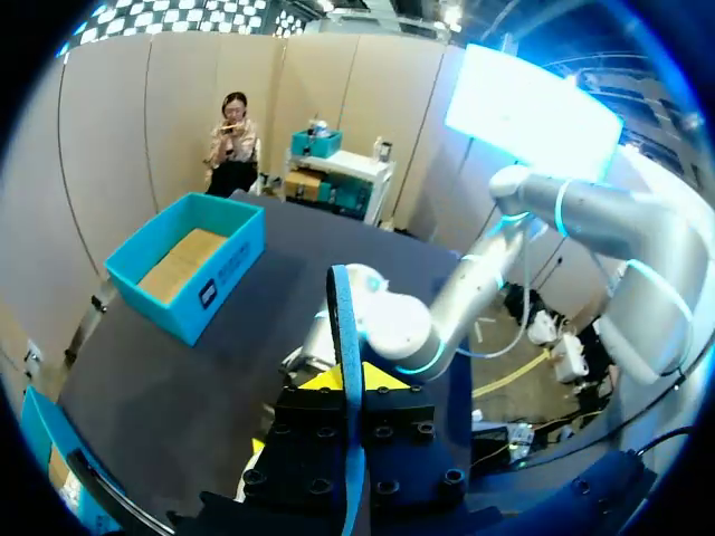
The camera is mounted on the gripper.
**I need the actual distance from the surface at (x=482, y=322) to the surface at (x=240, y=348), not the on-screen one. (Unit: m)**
1.83 metres

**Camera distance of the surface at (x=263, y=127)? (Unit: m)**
2.11 metres

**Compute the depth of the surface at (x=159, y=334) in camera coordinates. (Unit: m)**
0.40 metres

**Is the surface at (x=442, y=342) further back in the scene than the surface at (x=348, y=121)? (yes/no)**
no

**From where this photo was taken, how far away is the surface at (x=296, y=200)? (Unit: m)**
1.79 metres

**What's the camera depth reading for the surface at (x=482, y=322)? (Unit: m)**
1.73 metres

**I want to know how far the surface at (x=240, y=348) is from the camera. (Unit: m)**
0.44 metres

